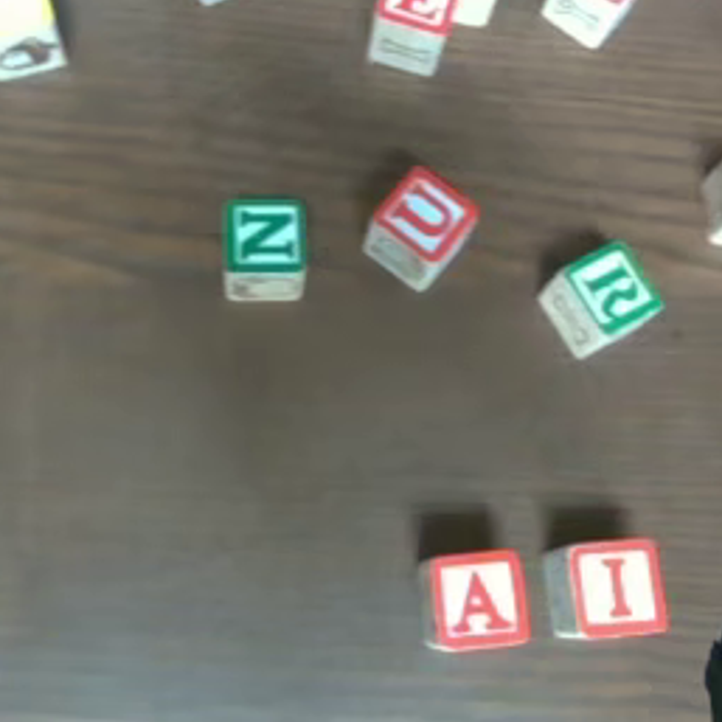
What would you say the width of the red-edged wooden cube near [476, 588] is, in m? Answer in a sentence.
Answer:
To grasp the red-edged wooden cube near [476, 588], the gripper must open about 0.034 meters.
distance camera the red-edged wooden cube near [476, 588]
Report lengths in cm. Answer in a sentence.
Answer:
Looking through the camera, the red-edged wooden cube near [476, 588] is about 30.3 centimeters away.
